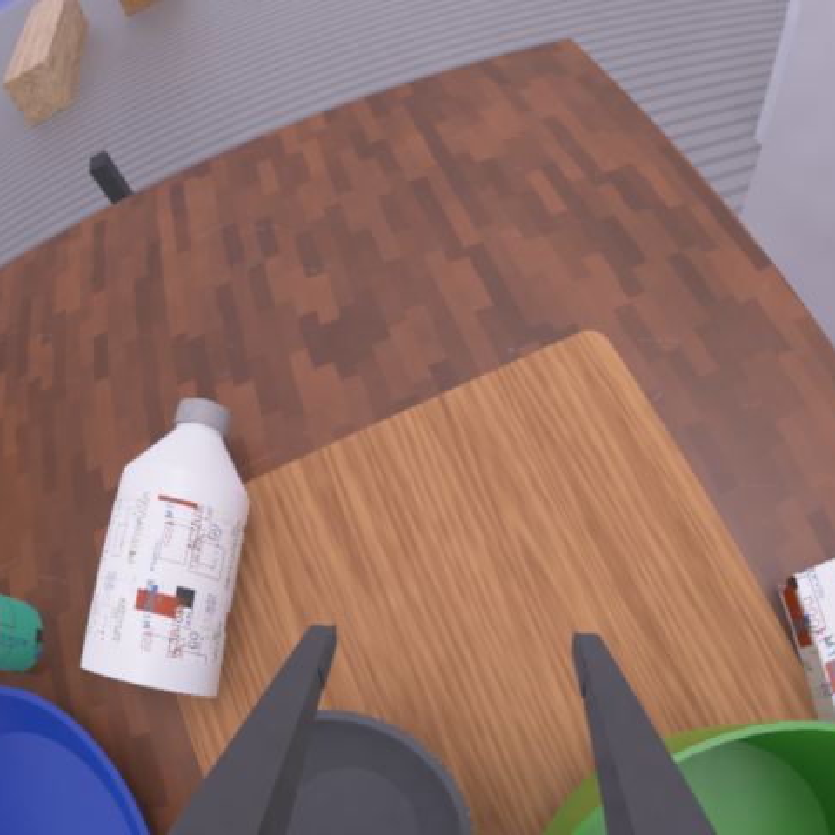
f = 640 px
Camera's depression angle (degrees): 63°
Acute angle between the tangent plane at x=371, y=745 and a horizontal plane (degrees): 42°
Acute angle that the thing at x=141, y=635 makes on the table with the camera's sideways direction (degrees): 83°
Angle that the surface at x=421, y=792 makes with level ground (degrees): 36°
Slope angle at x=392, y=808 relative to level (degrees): 0°
